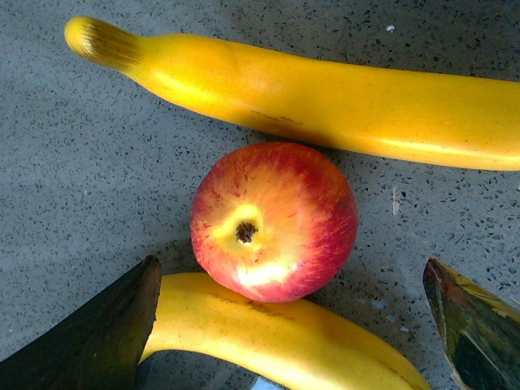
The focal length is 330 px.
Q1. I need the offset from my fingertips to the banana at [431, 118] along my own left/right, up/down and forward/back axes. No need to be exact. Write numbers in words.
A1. right: six centimetres, then up: three centimetres, then forward: five centimetres

